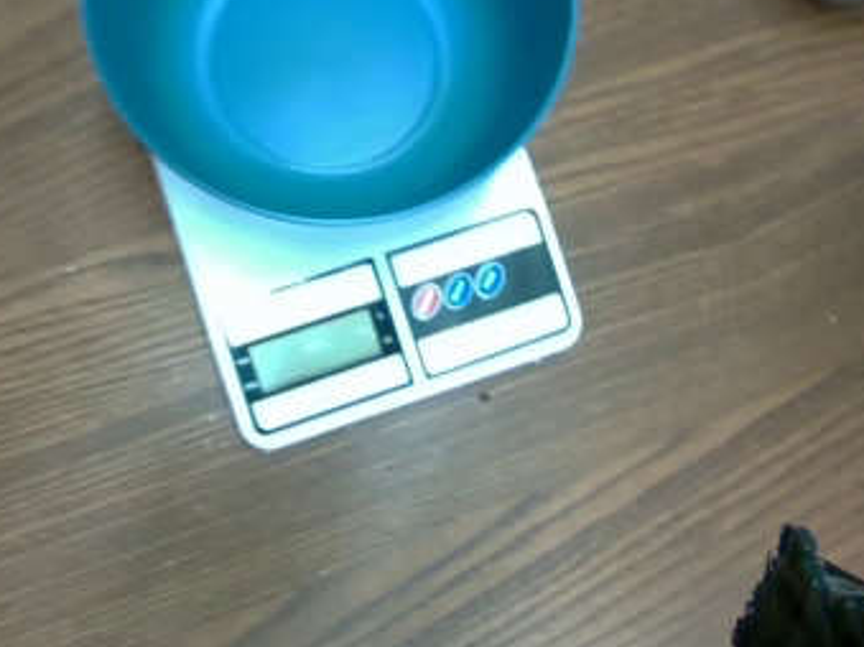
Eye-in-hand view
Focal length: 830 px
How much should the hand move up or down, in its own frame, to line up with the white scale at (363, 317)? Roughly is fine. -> down by 9cm
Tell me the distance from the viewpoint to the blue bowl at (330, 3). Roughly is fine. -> 34cm
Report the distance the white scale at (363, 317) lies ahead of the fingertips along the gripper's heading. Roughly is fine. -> 23cm
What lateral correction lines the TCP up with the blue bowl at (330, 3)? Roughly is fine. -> left by 2cm
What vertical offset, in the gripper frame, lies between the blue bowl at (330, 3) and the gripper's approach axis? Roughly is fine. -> up by 3cm
